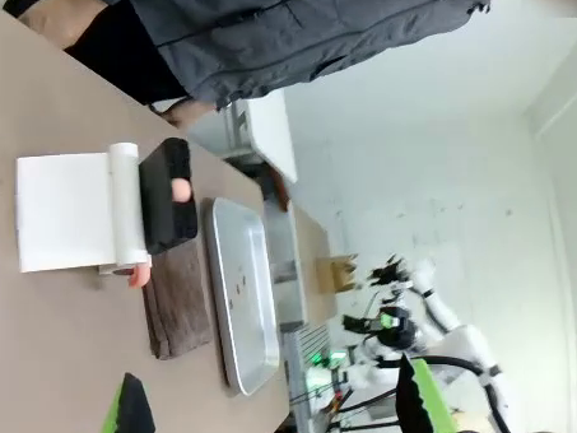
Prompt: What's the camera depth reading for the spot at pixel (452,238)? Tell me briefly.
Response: 3.72 m or so.

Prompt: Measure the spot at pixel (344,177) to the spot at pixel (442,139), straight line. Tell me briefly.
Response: I'd say 0.94 m.

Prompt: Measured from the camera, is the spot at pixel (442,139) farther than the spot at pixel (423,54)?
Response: Yes

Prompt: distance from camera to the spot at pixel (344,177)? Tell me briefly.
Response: The spot at pixel (344,177) sits about 4.02 m away.

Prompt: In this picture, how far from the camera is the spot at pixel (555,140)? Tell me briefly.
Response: Roughly 3.21 m.

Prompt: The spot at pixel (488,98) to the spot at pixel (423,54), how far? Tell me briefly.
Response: Straight line: 0.87 m.

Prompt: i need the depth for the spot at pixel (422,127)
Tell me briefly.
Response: I'd estimate 3.94 m.

